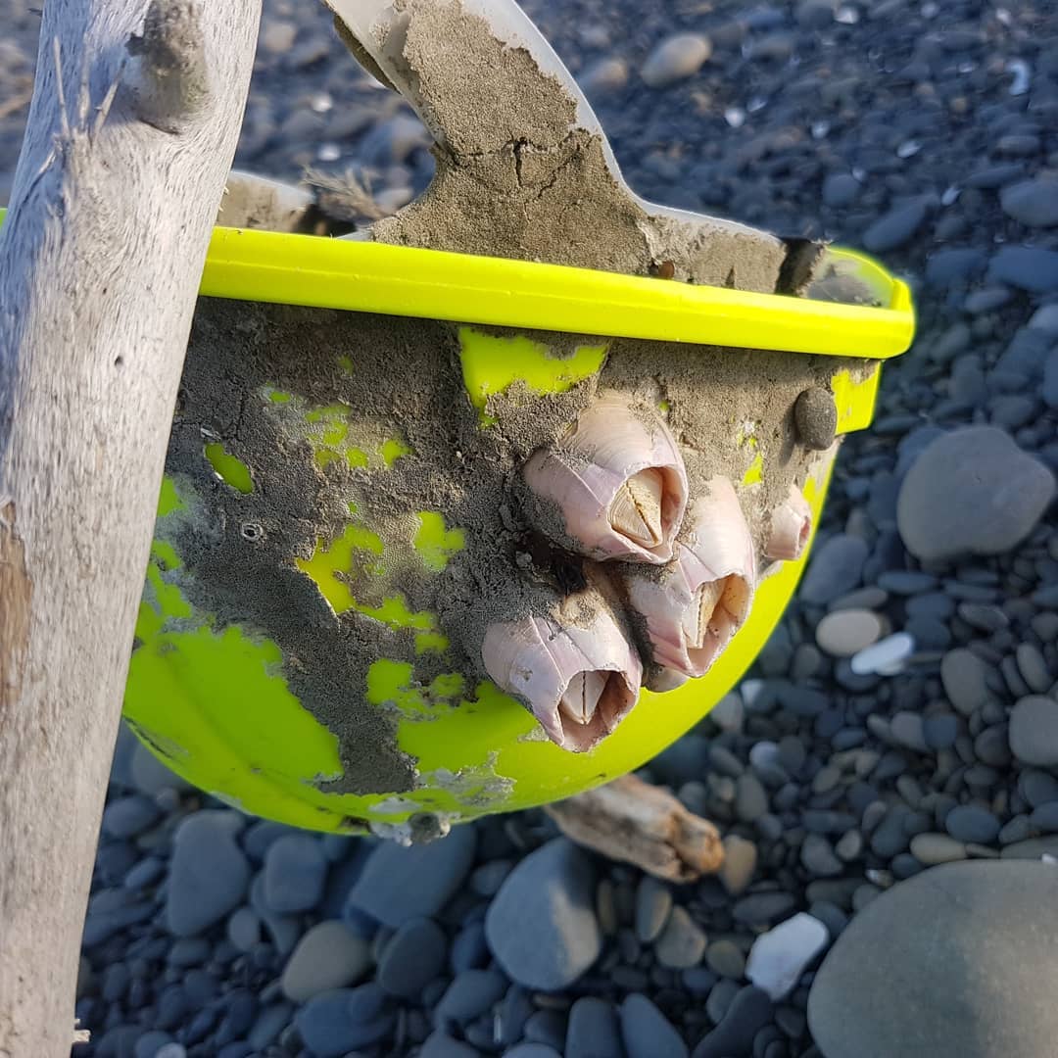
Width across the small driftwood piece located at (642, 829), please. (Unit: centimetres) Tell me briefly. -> Roughly 3.5 centimeters.
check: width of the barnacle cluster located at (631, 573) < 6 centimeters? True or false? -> False.
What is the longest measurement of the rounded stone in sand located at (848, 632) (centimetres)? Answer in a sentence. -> I'd put the rounded stone in sand located at (848, 632) at 3.4 centimeters.
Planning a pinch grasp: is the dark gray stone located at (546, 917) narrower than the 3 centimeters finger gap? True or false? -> False.
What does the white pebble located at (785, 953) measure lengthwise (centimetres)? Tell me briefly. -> About 3.8 centimeters.
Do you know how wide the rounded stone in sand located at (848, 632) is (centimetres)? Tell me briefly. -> About 2.1 centimeters, judging by the image.
